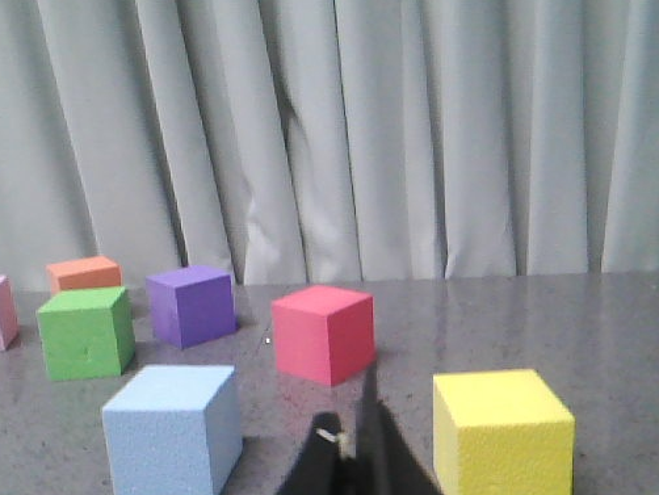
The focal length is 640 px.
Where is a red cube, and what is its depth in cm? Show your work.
Position in the image: (323, 323)
Edges: (274, 338), (373, 333)
Size in pixels = √((373 − 274)² + (338 − 333)²) = 99 px
Physical size ≈ 8.2 cm
Distance from the camera = focal length × physical size / size in pixels = 640 × 8.2 / 99 = 53.0 cm
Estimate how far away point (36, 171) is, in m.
0.794
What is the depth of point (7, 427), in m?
0.473
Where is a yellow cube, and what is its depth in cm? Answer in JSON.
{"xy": [504, 433], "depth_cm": 32.1}
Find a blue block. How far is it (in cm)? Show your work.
Position in the image: (171, 424)
Edges: (105, 434), (240, 434)
Size in pixels = 240 − 105 = 135 px
Physical size ≈ 8.3 cm
Distance from the camera = focal length × physical size / size in pixels = 640 × 8.3 / 135 = 39.3 cm
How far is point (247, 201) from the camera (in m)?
0.806
